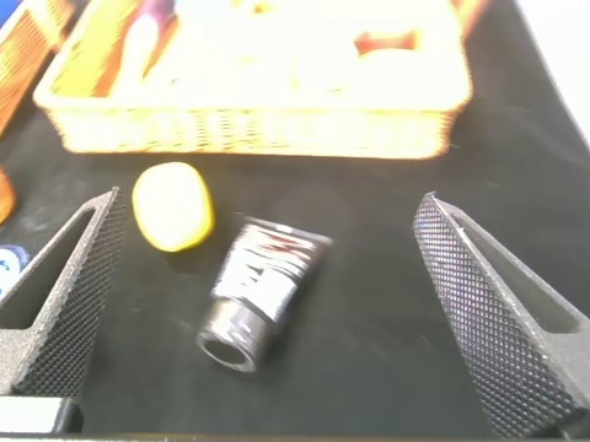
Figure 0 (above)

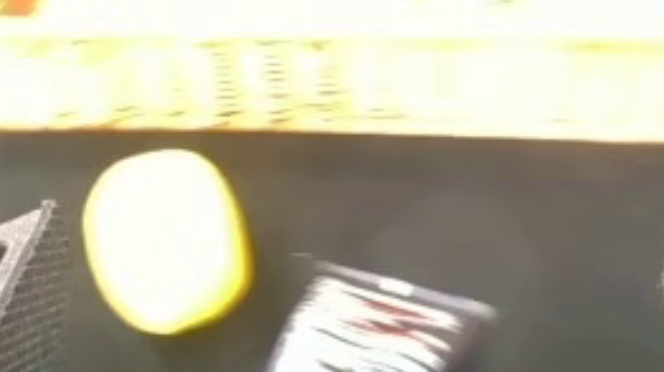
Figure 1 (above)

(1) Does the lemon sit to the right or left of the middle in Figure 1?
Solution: left
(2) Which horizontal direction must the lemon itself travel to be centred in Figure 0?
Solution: right
